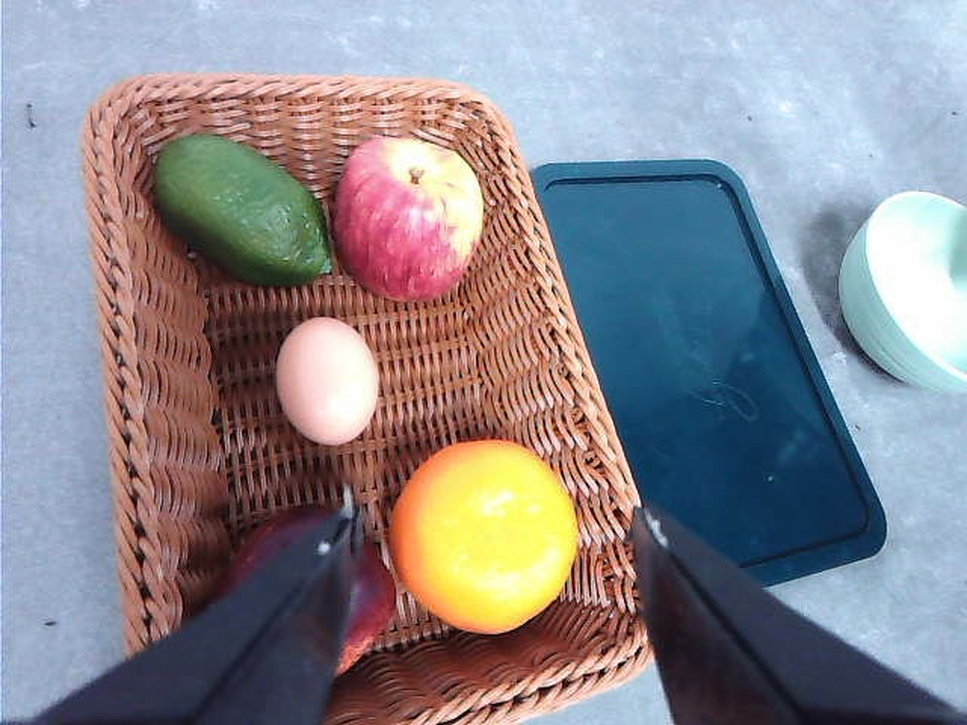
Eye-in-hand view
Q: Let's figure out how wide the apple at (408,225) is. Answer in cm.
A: 6.7 centimetres
